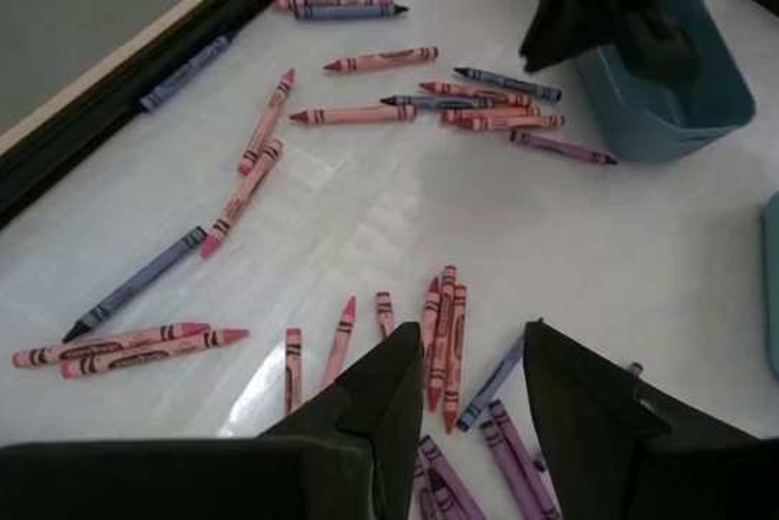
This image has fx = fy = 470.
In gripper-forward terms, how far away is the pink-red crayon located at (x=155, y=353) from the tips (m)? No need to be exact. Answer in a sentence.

Measured along the approach axis, the fingertips are short of the pink-red crayon located at (x=155, y=353) by 0.12 m.

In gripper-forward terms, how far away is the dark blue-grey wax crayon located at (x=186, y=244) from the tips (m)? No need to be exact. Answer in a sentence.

Measured along the approach axis, the fingertips are short of the dark blue-grey wax crayon located at (x=186, y=244) by 0.17 m.

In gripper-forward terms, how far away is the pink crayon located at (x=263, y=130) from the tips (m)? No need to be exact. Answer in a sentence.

Measured along the approach axis, the fingertips are short of the pink crayon located at (x=263, y=130) by 0.23 m.

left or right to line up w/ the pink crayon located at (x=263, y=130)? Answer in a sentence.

Relative to the gripper, the pink crayon located at (x=263, y=130) is on the left.

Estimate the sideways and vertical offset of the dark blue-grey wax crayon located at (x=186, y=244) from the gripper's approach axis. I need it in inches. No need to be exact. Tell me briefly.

You'd move 6 in left and 1 in down.

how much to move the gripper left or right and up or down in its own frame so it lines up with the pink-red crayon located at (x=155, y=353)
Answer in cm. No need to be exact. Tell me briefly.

The gripper should go 16 cm left and 8 cm down.

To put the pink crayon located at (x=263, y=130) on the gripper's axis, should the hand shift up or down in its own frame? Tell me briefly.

Move up.

